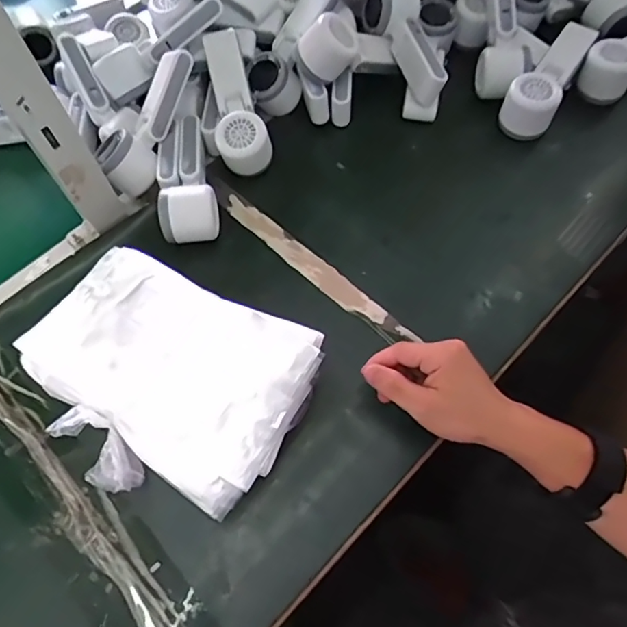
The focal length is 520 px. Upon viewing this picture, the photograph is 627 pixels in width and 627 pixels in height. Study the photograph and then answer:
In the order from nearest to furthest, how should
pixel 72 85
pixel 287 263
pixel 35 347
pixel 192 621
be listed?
pixel 192 621 < pixel 35 347 < pixel 287 263 < pixel 72 85

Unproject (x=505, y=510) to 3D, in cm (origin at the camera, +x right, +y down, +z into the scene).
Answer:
(24.5, 25.2, 67.1)

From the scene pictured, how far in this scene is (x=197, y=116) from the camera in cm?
61.2

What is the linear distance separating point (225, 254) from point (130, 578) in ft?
1.040

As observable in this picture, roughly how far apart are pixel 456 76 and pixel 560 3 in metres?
0.187

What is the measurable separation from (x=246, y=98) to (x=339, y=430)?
1.256 feet

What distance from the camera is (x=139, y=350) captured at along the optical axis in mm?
455

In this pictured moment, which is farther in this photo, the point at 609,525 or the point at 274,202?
the point at 274,202

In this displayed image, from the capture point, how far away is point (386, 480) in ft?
1.471

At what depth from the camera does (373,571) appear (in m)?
0.690

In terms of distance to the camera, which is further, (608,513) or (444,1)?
(444,1)

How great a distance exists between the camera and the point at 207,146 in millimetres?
612

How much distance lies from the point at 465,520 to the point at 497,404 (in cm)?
33.9

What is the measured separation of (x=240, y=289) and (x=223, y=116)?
209 millimetres

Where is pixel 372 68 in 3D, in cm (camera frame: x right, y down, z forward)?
(7.0, -29.5, 62.7)

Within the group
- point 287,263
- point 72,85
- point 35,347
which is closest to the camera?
point 35,347

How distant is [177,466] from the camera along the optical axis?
0.418 meters

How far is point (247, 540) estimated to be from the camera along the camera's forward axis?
0.428 m

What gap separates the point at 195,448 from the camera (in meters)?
0.421

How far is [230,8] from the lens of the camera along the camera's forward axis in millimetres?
627

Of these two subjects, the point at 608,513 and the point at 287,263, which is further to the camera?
the point at 287,263

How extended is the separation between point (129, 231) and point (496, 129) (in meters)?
0.443

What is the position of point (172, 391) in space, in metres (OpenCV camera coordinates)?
(-0.119, 0.066, 0.440)
